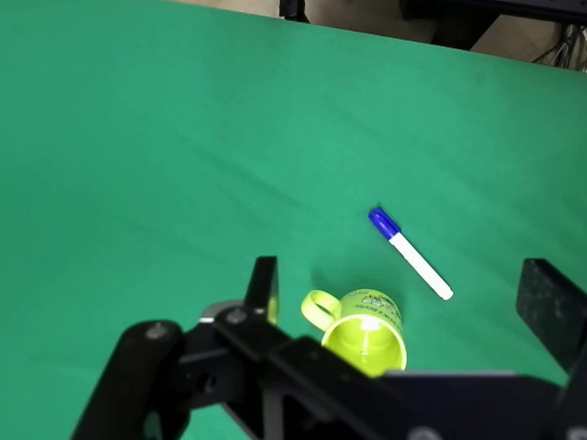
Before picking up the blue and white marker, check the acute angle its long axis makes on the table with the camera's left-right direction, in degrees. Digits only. 47
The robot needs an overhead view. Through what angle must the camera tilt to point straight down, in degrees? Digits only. 15
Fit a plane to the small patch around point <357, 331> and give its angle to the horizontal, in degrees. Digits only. 7
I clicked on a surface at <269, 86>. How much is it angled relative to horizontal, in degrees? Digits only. 0
